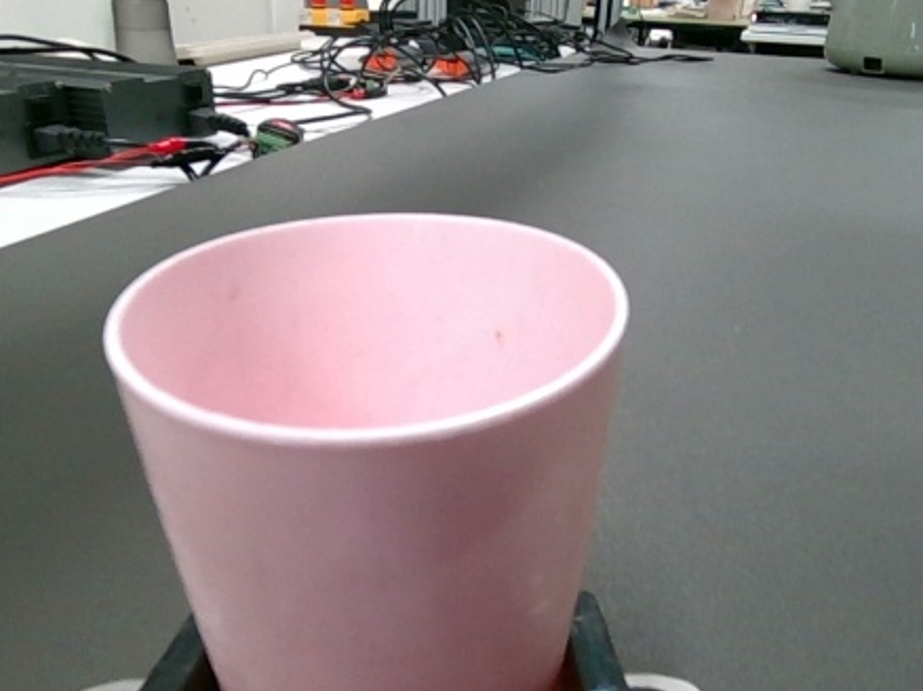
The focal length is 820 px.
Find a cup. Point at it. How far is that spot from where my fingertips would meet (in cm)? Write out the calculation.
Where the fingertips would meet: pixel (402, 669), depth ≈ 16.4 cm
Cup: pixel (369, 399), depth ≈ 15.0 cm
Ahead = object depth − fingertip depth = 15.0 − 16.4 = -1.4 cm
Right of the fingertips ≈ -0.5 cm
Down from the fingertips ≈ -5.5 cm
Straight-line distance = √(ahead² + right² + down²) = √((-1.4)² + (-0.5)² + (-5.5)²) = 5.7 cm
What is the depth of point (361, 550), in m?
0.093
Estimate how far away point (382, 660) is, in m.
0.104
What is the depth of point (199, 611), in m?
0.116
